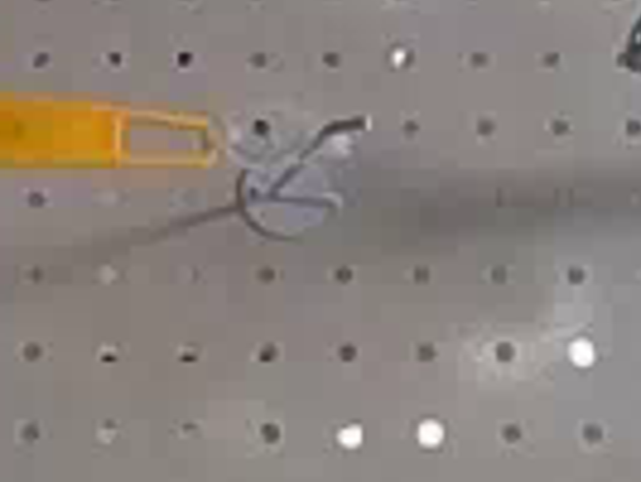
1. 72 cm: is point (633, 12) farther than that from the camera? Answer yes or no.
no
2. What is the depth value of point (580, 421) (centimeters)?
40.4 cm
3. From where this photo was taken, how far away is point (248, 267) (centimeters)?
39.6 cm
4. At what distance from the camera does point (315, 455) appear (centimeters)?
38.5 cm
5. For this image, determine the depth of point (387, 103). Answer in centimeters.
42.0 cm
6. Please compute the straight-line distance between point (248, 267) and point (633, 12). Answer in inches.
7.4 in
